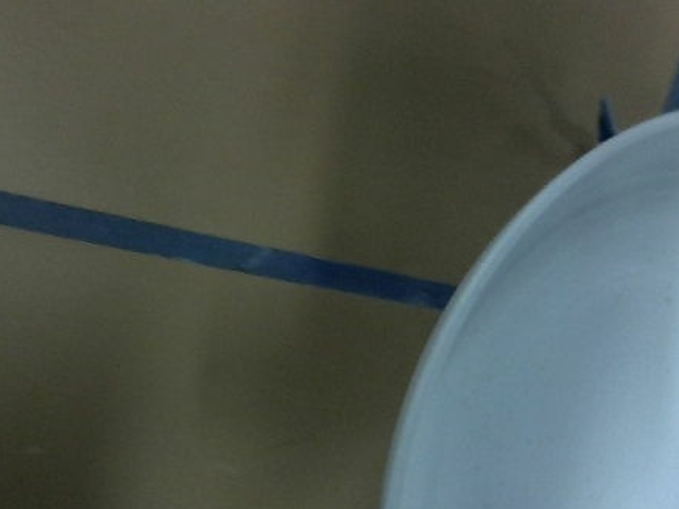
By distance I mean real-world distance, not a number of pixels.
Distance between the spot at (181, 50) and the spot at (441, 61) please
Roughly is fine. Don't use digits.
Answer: eight centimetres
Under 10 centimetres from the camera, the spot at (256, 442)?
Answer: nope
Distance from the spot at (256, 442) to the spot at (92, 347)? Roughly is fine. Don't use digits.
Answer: six centimetres
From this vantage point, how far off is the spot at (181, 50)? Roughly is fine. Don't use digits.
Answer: twenty-two centimetres
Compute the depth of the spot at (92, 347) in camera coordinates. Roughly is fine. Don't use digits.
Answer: twenty-two centimetres
